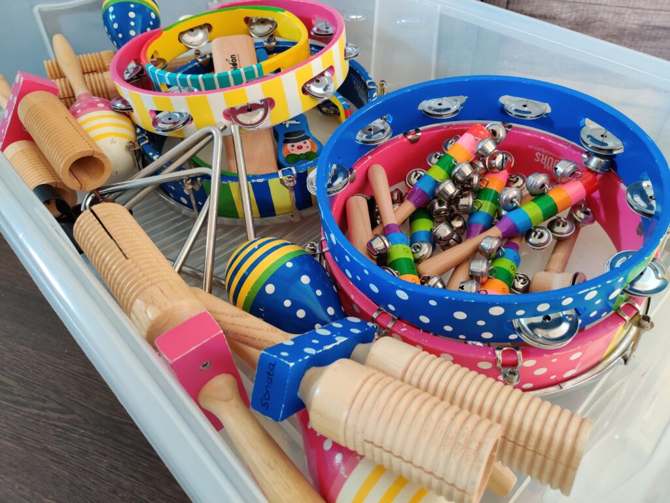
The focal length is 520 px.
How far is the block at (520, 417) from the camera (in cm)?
29.7
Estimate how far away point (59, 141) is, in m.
0.452
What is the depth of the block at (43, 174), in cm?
49.7
